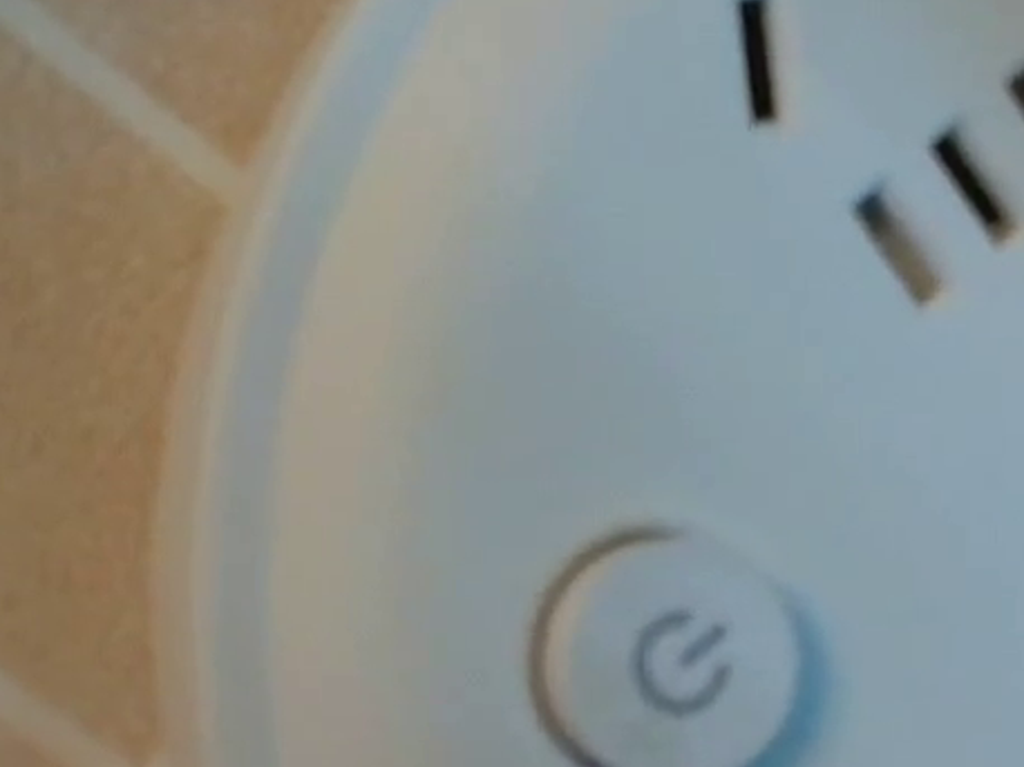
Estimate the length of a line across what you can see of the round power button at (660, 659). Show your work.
Real span ≈ 1.6 cm
Endpoints: (562, 586), (773, 744)
Span in the image = √((773 - 562)² + (744 - 586)²) = 264 px
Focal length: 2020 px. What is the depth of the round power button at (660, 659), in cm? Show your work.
Distance = focal length × real span / span in the image = 2020 × 1.6 / 264 = 12.2 cm
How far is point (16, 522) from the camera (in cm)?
14.0
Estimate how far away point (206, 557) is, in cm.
11.6
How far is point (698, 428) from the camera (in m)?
0.119
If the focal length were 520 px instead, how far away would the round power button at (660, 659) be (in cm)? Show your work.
Distance = focal length × real span / span in the image = 520 × 1.6 / 264 = 3.2 cm
